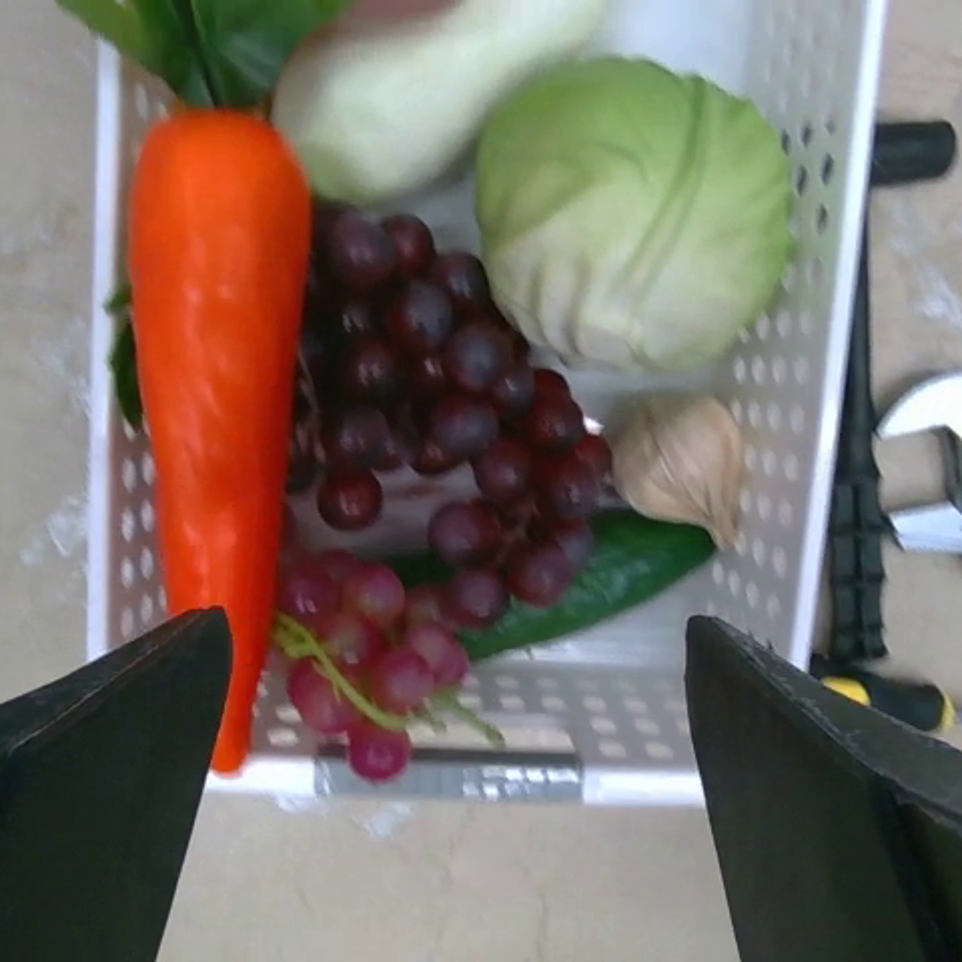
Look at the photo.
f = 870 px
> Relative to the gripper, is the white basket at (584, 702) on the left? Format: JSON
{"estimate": false}
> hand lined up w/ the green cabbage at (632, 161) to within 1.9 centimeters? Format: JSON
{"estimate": false}
